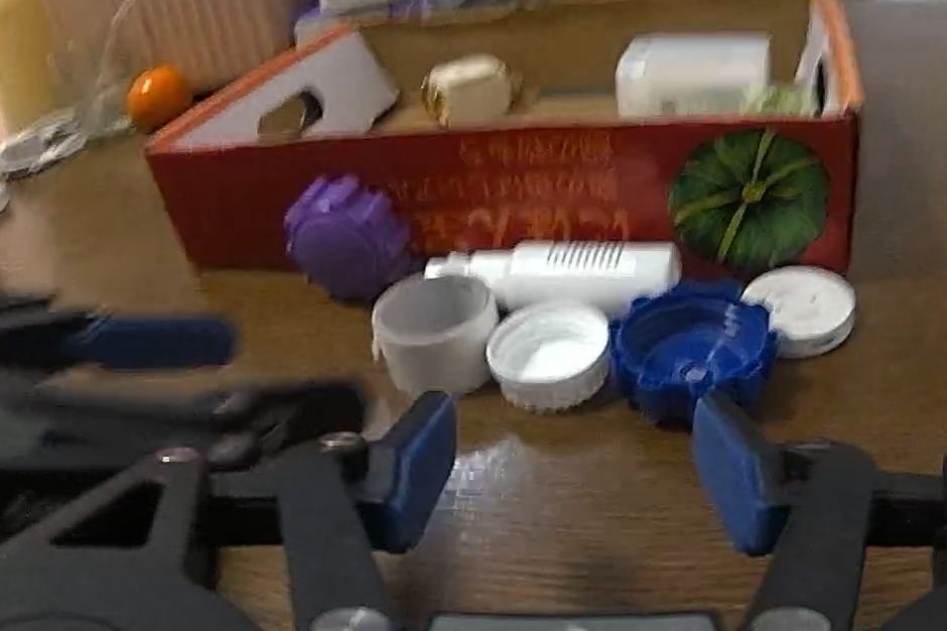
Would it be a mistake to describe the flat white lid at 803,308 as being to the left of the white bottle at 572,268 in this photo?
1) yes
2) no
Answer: 1) yes
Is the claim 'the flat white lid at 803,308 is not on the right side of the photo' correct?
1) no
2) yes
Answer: 1) no
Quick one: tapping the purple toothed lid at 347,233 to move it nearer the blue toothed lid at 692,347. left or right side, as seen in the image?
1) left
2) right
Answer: 1) left
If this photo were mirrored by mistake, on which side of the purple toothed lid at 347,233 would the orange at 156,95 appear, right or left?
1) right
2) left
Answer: 1) right
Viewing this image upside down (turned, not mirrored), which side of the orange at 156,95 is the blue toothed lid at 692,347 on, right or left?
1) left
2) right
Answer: 1) left
